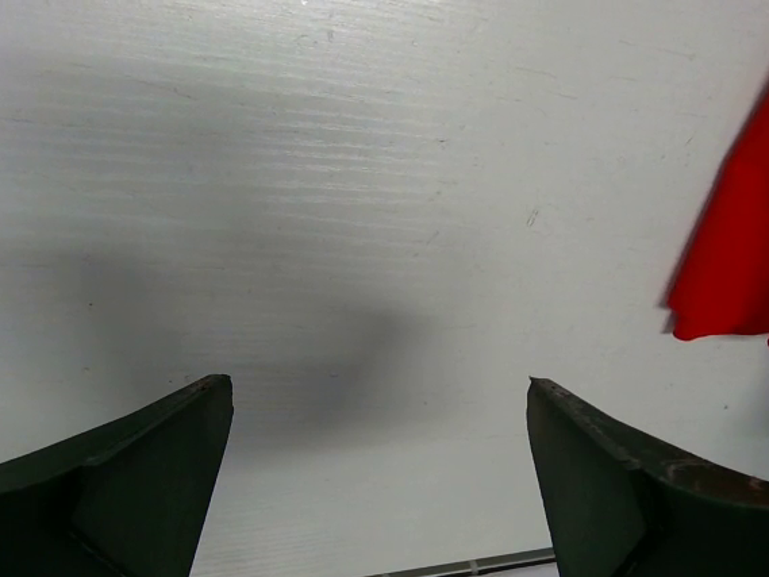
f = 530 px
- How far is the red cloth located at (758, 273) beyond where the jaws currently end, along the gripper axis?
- Approx. 93 mm.
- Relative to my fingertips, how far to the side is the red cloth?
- 172 mm right.
